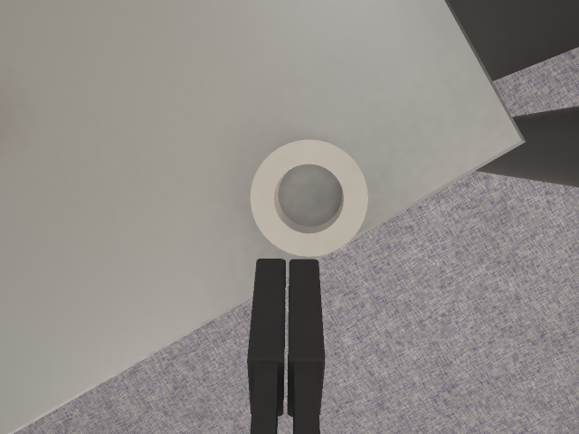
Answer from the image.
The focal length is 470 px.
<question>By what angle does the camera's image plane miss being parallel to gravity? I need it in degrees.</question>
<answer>80 degrees.</answer>
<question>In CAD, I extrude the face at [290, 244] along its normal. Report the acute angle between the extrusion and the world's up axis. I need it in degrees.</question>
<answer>0 degrees.</answer>
